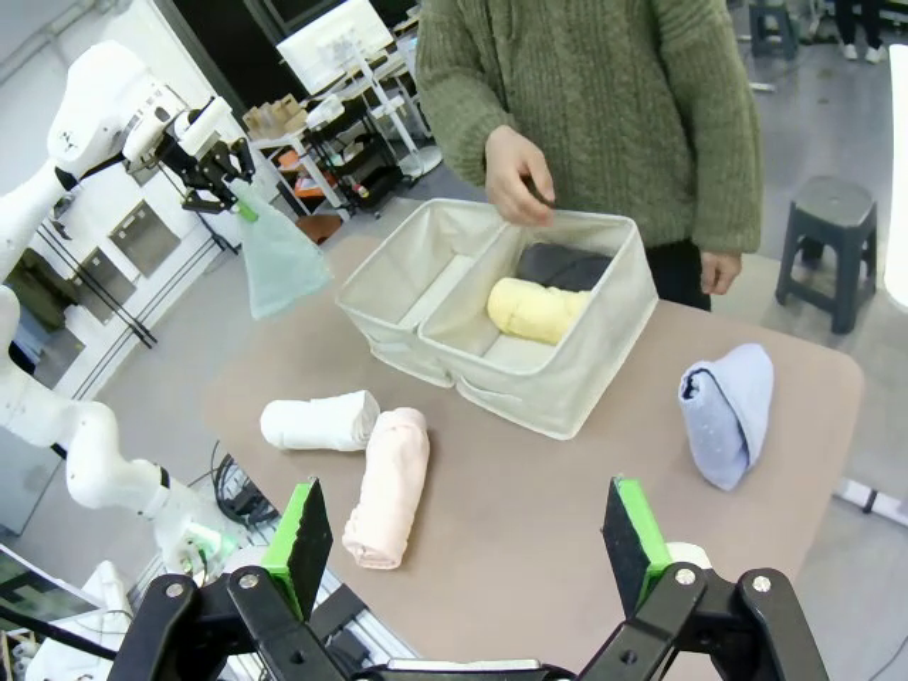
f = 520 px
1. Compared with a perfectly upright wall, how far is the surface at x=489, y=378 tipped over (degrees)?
roughly 1°
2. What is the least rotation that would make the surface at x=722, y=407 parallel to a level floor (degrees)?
roughly 77°
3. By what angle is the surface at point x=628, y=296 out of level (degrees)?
roughly 89°
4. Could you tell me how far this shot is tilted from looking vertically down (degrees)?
roughly 49°
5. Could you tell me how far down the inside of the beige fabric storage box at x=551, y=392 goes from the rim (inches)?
roughly 5.5 inches
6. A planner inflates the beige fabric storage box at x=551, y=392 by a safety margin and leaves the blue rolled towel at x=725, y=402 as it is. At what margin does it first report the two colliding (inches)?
roughly 5.8 inches
